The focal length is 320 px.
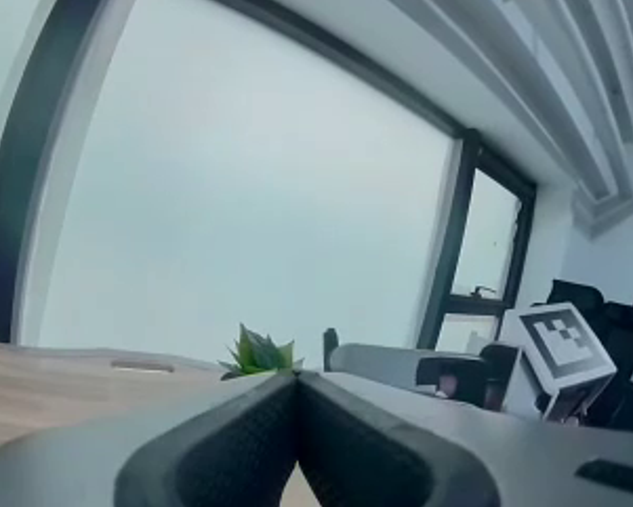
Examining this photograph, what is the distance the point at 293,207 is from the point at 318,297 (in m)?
0.36

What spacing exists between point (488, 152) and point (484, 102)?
0.49 metres

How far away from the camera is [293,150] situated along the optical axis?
3.436 ft

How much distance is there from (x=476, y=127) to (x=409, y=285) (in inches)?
33.41

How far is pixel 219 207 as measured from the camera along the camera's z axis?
94.8cm

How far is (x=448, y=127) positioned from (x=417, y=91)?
27.3cm

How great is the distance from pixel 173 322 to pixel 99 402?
559mm

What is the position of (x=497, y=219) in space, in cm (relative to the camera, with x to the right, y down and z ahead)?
(109.6, -18.6, 180.4)

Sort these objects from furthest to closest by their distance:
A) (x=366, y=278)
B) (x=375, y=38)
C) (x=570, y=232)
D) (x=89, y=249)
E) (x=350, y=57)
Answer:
(x=570, y=232)
(x=366, y=278)
(x=350, y=57)
(x=375, y=38)
(x=89, y=249)

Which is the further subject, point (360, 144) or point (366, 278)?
point (366, 278)

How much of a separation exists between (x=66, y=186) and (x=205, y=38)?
0.61 m

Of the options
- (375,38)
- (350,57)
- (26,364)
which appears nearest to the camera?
(26,364)

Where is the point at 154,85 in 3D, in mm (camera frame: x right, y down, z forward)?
(-467, -487, 774)

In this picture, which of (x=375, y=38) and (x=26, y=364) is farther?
(x=375, y=38)

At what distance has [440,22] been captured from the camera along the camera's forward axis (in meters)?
0.90

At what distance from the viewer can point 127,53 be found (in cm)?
71.1

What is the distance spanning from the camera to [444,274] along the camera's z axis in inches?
58.95

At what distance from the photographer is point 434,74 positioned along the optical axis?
3.565ft

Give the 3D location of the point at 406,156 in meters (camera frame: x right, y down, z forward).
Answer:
(0.405, -0.422, 1.348)

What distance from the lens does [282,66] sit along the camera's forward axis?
973 mm

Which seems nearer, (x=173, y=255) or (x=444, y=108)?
(x=173, y=255)

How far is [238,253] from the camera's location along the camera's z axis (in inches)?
39.64

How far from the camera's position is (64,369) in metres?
0.42
